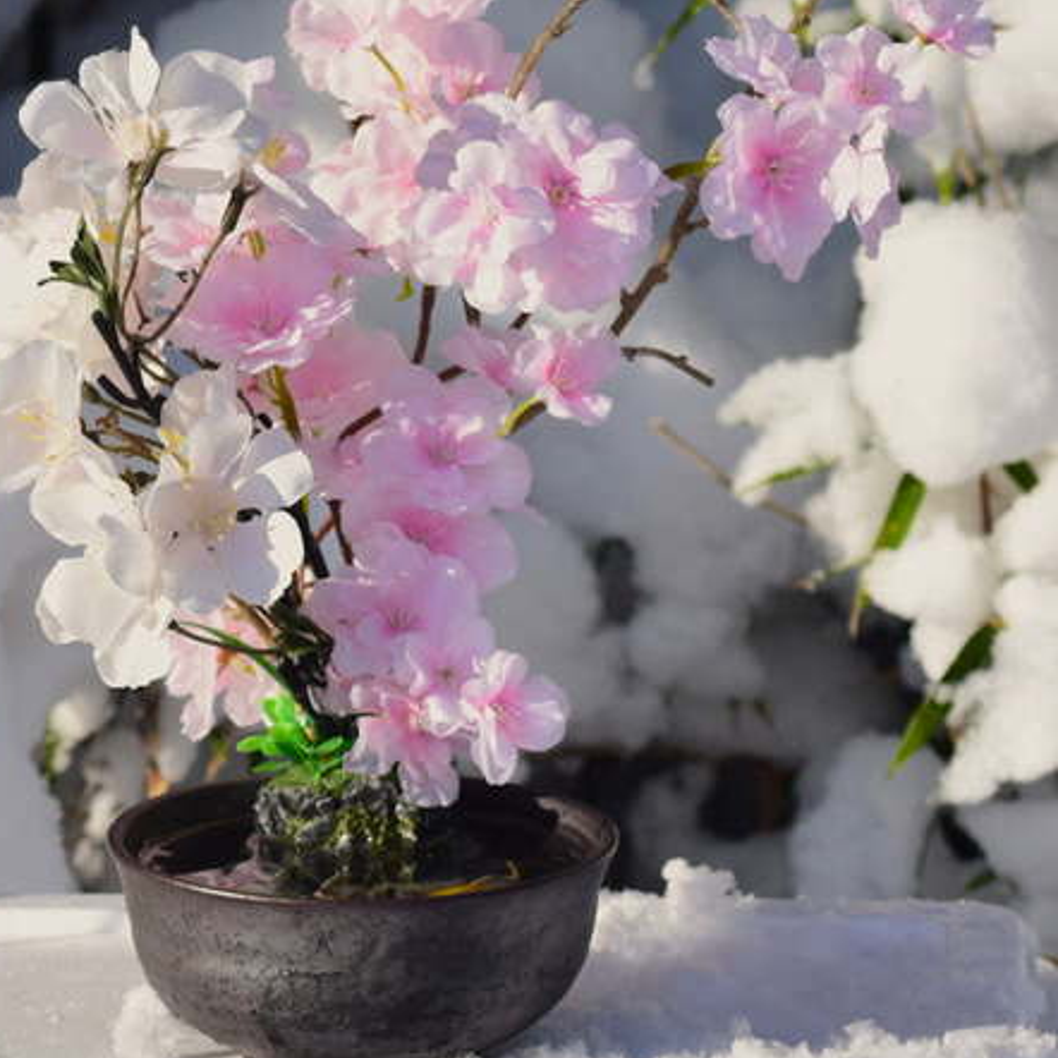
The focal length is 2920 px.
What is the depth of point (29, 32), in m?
1.525
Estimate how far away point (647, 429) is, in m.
1.292
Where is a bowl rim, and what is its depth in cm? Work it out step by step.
Position in the image: (331, 903)
Endpoints: (111, 846), (618, 846)
Apparent span = 618 − 111 = 507 px
Real span ≈ 14.7 cm
Depth = focal length × real span ÷ apparent span = 2920 × 14.7 ÷ 507 = 84.7 cm
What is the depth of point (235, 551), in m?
0.738
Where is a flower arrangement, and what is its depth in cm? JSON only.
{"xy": [271, 276], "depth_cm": 77.1}
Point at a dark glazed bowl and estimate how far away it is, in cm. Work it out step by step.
Position in the image: (357, 944)
Endpoints: (137, 944), (587, 939)
Apparent span = √((587 − 137)² + (944 − 939)²) = 450 px
Real span ≈ 12.2 cm
Depth = focal length × real span ÷ apparent span = 2920 × 12.2 ÷ 450 = 79.2 cm
